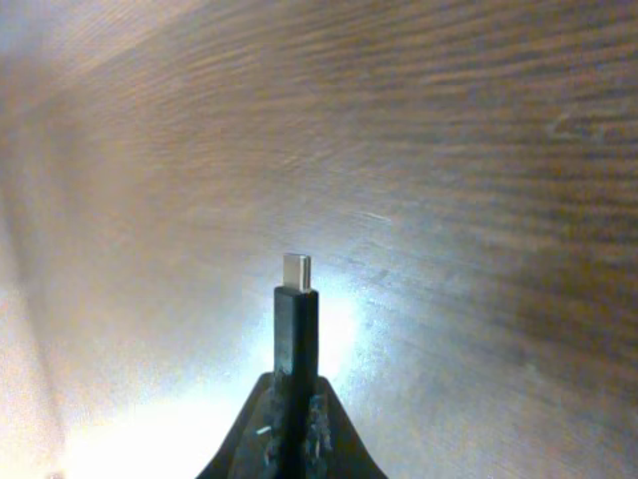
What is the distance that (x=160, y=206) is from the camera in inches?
8.41

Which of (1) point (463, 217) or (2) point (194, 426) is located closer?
(1) point (463, 217)

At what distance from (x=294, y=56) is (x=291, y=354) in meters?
0.08

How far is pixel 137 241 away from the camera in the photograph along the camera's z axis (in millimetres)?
249

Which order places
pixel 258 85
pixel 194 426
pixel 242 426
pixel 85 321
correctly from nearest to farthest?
1. pixel 242 426
2. pixel 258 85
3. pixel 194 426
4. pixel 85 321

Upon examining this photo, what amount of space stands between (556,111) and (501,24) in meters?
0.02

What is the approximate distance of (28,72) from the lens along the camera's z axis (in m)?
0.37

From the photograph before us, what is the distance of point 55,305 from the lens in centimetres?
50.4

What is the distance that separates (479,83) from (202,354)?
17.9 centimetres

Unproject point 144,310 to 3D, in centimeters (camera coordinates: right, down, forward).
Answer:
(-11.0, 4.5, 26.6)

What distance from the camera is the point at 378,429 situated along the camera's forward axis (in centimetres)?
12.9

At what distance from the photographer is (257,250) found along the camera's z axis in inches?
6.18

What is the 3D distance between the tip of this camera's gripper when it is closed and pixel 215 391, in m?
0.13

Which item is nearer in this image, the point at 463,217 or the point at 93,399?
the point at 463,217

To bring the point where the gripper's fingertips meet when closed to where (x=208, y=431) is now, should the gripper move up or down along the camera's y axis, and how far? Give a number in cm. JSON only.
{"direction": "down", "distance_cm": 6.9}

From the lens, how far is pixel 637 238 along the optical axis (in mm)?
73

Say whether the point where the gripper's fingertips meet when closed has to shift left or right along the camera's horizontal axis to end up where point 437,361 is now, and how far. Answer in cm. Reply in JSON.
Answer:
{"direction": "right", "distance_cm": 3.3}

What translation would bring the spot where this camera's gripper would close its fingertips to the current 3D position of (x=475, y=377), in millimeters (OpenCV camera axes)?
(40, -3, 6)

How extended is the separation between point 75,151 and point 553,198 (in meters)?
0.32

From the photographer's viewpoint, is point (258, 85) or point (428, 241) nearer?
point (428, 241)

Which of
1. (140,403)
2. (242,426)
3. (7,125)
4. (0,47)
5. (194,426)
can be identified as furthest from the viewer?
(7,125)

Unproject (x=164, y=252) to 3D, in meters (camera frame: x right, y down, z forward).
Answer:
(-0.081, 0.007, 0.223)

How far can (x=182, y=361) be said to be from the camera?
0.23 m

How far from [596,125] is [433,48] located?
0.116ft

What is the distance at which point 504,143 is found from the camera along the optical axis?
8.5cm

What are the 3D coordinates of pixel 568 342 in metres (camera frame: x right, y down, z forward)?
(0.048, 0.020, 0.084)

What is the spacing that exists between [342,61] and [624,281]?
7.8 centimetres
